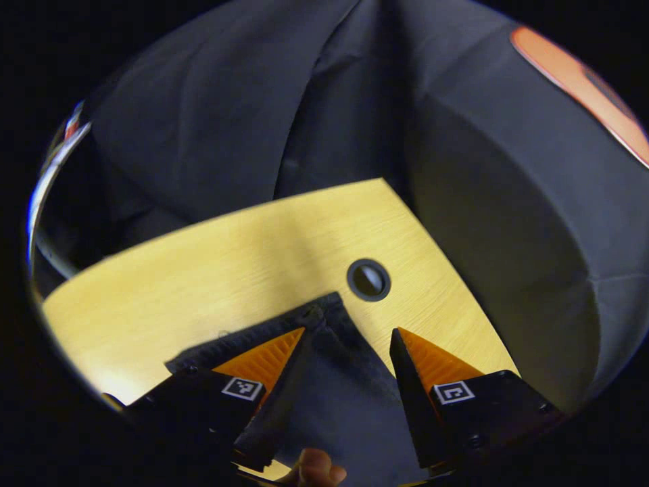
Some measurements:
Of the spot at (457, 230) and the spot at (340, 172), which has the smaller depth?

The spot at (457, 230)

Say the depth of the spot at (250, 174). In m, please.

0.531 m

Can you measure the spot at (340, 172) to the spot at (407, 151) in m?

0.186 m

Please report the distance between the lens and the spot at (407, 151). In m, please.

0.315 m

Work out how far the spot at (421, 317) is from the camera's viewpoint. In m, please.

0.233 m

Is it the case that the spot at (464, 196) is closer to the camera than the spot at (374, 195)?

Yes

